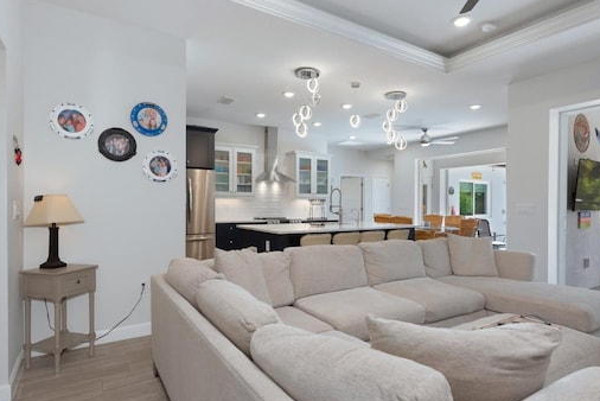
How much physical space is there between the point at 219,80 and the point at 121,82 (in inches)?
65.7

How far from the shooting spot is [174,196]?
11.5ft

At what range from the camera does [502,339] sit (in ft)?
3.08

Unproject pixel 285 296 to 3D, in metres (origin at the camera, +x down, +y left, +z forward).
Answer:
(0.71, 0.11, 2.66)

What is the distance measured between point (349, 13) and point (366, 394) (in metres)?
3.45

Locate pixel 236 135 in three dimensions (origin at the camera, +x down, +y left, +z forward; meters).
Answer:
(-1.29, 1.26, 7.26)

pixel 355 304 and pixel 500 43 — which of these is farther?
pixel 500 43

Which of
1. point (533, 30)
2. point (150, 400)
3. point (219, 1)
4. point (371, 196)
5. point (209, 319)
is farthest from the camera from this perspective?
point (371, 196)

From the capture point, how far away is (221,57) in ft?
13.1

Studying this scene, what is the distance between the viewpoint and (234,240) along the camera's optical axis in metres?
6.57

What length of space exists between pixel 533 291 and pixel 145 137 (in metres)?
3.61

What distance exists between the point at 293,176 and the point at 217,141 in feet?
5.66

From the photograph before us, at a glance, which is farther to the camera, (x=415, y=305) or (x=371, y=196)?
(x=371, y=196)

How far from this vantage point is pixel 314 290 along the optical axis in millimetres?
2800

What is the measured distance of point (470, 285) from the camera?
10.3 feet

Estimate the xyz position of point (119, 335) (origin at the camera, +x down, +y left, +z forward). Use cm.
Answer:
(118, 157, 319)

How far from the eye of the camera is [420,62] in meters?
4.07

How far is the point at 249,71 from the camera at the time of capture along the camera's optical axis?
4417mm

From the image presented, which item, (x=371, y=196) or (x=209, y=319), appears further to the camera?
(x=371, y=196)

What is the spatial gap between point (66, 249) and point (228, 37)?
7.76ft

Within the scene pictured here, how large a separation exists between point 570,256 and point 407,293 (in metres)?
3.16

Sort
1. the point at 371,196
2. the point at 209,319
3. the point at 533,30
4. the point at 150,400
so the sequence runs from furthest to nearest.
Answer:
the point at 371,196 > the point at 533,30 > the point at 150,400 > the point at 209,319

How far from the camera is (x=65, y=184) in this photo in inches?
119
